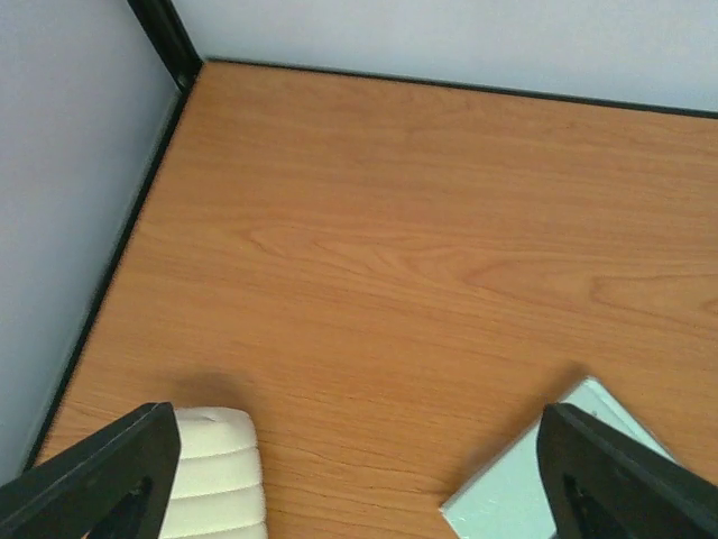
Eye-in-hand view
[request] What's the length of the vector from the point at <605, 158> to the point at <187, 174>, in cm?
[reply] 40.0 centimeters
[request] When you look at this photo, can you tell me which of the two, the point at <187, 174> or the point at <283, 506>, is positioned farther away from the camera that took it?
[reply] the point at <187, 174>
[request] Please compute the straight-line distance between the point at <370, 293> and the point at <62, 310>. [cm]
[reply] 28.6 centimeters
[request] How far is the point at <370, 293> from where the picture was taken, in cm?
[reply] 37.5 centimeters
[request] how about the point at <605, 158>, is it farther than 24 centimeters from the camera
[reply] yes
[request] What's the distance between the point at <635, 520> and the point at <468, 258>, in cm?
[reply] 32.8 centimeters
